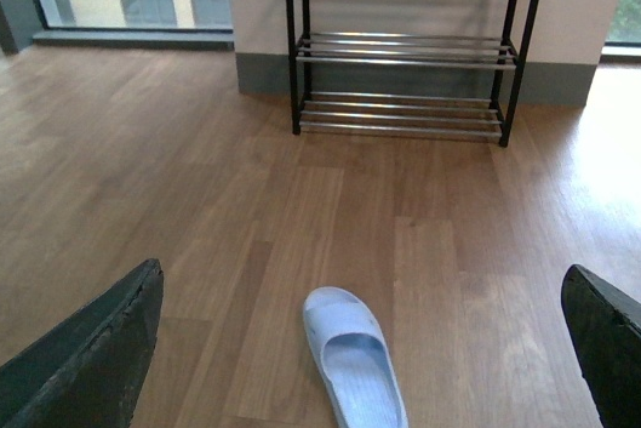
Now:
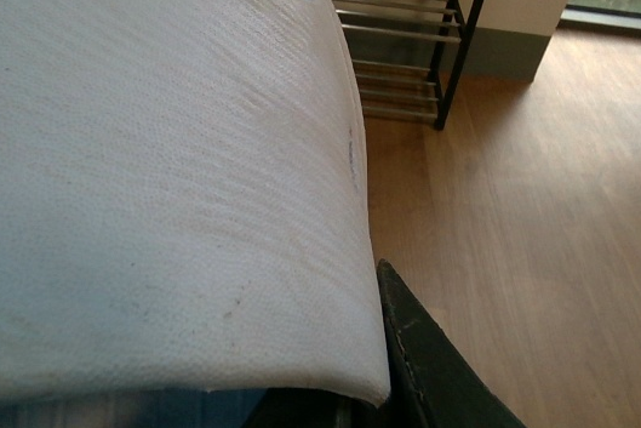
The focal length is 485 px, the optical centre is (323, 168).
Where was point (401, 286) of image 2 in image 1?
on the gripper
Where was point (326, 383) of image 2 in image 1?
on the gripper
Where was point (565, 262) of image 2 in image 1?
out of view
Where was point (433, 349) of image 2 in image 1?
on the gripper
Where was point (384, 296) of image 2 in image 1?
on the gripper
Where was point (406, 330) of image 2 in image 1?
on the gripper
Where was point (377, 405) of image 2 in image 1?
on the gripper
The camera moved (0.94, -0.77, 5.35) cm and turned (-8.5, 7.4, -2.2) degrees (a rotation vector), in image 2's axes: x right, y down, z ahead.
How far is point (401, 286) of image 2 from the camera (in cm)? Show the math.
In image 1: it moves with the camera, so can't triangulate
Depth by eye: about 7.9 cm
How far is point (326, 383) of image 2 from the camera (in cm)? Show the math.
In image 1: it moves with the camera, so can't triangulate
Depth by eye: about 6.0 cm
